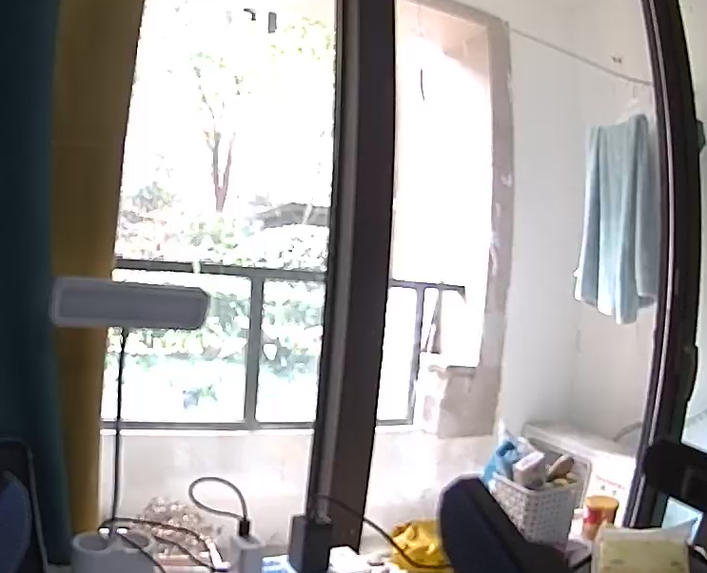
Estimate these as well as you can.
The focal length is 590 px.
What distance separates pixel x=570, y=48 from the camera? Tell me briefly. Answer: I'd say 44.8 inches.
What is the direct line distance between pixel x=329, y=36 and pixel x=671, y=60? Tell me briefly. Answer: 34.6 inches
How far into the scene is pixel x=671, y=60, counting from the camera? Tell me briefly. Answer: Pixel x=671, y=60 sits about 45.8 inches away.
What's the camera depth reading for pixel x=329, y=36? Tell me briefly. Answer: It's 32.7 inches away.
